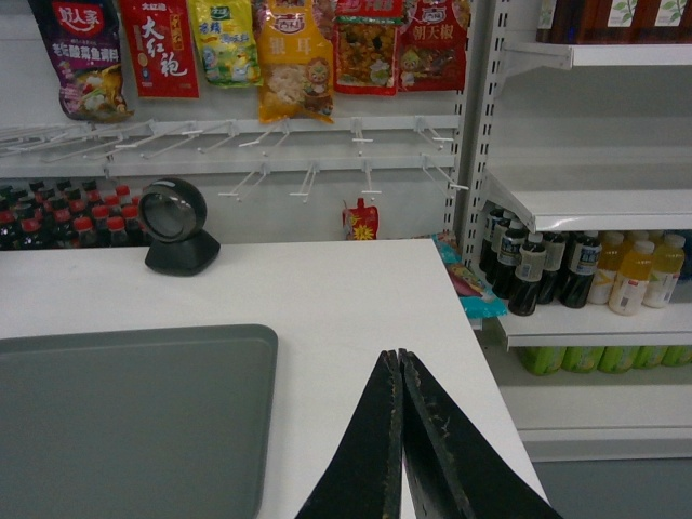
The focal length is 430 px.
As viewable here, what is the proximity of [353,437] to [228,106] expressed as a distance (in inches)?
42.56

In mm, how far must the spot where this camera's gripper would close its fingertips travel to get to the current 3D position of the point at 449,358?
401

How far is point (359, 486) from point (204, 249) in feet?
2.060

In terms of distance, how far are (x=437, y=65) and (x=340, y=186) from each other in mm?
370

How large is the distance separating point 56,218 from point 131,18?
46.4 centimetres

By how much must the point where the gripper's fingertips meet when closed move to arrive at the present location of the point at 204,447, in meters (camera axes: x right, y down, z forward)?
(-0.138, 0.134, 0.276)

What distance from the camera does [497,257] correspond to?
1.083m

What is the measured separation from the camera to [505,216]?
108.0 centimetres

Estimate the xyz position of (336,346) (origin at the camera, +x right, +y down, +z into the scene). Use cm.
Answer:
(-1.9, 9.2, 50.0)

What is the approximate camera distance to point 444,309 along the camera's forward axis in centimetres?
56.4

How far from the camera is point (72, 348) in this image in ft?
1.620

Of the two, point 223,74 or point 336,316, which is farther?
point 223,74

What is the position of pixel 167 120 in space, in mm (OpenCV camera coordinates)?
(-443, -349, 1035)

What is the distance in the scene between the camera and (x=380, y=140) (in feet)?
3.553

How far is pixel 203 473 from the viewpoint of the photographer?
356 mm

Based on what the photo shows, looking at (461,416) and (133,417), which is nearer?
(461,416)

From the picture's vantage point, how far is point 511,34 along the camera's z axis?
0.974 meters

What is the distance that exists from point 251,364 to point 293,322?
0.089 metres

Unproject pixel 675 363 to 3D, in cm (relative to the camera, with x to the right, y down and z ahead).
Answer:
(90.7, 27.4, 121.7)

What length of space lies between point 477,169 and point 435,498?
3.759 ft

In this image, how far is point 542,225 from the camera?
85.0 cm

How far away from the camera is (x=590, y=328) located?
1006 mm

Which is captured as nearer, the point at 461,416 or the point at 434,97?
the point at 461,416

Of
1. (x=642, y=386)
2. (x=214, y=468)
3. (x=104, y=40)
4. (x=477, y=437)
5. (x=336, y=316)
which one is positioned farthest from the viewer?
(x=642, y=386)

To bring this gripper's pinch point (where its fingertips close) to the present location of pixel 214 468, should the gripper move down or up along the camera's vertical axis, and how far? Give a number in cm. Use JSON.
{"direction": "down", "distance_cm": 14.5}

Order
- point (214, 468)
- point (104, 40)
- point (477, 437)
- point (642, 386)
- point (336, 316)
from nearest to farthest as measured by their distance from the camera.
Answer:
point (477, 437), point (214, 468), point (336, 316), point (104, 40), point (642, 386)

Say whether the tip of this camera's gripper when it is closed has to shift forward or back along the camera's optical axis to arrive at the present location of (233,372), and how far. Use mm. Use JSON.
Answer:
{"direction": "forward", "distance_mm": 356}
